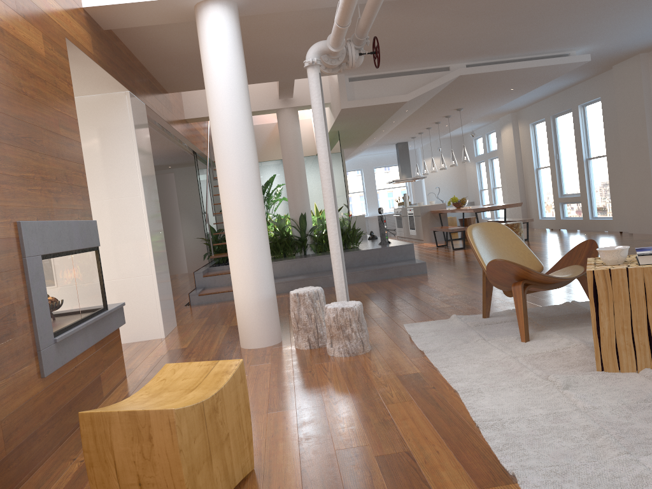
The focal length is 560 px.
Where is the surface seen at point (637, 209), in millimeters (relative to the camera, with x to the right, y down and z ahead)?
(4915, -558, 8923)

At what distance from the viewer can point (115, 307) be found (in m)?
3.77

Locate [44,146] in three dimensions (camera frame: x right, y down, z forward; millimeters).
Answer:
(-1507, -526, 3020)

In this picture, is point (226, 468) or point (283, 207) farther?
point (283, 207)

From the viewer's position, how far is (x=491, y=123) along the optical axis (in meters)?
14.6

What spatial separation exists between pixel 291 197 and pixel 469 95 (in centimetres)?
331

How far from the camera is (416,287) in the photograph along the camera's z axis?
20.8ft

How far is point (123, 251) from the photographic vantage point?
5.16 metres

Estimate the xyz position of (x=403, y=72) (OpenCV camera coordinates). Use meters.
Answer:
(1.04, -2.30, 7.54)

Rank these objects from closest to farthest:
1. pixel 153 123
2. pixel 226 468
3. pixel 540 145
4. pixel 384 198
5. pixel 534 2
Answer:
pixel 226 468
pixel 534 2
pixel 153 123
pixel 540 145
pixel 384 198

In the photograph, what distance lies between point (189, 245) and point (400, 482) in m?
11.2

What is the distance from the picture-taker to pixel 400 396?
2819 mm

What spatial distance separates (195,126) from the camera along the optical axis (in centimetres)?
928

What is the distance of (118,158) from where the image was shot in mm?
5117

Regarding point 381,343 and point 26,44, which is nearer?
point 26,44

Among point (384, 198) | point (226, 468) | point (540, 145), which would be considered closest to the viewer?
point (226, 468)

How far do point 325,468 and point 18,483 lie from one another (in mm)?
1273

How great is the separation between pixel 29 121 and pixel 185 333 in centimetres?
283

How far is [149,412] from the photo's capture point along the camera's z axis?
67.9 inches

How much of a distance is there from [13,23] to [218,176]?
69.3 inches

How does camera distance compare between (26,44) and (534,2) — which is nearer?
(26,44)

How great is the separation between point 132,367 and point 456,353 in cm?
237

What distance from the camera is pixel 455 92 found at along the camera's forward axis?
8625 mm
